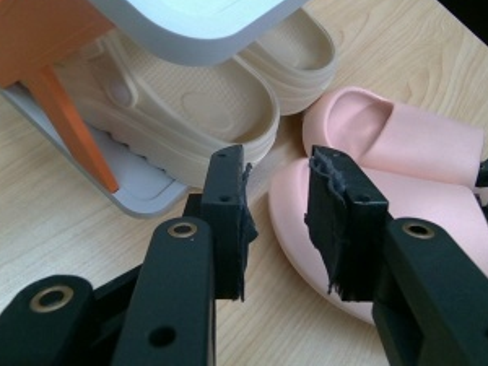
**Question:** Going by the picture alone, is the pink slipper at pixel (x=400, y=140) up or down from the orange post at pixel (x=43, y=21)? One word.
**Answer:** Down

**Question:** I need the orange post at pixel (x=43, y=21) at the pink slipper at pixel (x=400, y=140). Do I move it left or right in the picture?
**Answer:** Right

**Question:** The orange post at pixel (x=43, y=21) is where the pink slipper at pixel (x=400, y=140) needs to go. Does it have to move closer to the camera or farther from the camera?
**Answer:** Closer

